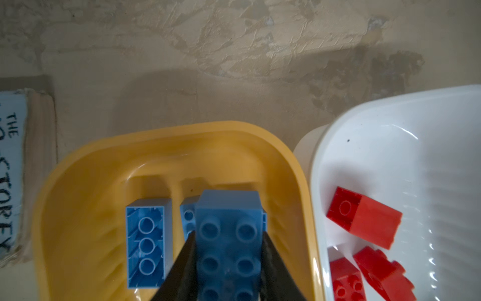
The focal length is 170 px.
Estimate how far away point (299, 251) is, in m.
0.114
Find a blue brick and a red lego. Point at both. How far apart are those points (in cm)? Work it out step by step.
Blue brick: pixel (228, 210), depth ≈ 7.7 cm
Red lego: pixel (369, 220), depth ≈ 14.0 cm
Difference across the image ≈ 12.2 cm
Depth difference = 14.0 - 7.7 = 6.3 cm
Distance = √(difference across the image² + depth difference²) = √(12.2² + 6.3²) = 13.7 cm
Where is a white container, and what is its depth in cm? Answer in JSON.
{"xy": [399, 151], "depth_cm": 17.2}
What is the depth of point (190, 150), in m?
0.154
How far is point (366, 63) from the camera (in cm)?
17.2
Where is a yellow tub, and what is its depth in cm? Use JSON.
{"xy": [172, 162], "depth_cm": 15.7}
